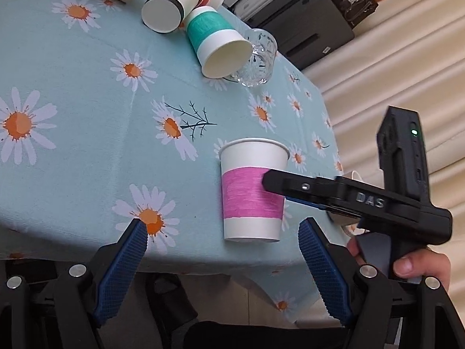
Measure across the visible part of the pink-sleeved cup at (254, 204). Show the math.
Real size: about 9.4 cm
Edges: (254, 138), (254, 241)
Size in pixels = 241 - 138 = 103 px
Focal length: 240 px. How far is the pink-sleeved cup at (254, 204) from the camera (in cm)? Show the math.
Distance from the camera = focal length * real size / size in pixels = 240 * 9.4 / 103 = 21.9 cm
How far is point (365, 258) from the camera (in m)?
0.175
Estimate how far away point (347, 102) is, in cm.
113.7
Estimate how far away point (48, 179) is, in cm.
14.2
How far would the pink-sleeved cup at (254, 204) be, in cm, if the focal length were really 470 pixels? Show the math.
Distance from the camera = focal length * real size / size in pixels = 470 * 9.4 / 103 = 42.9 cm
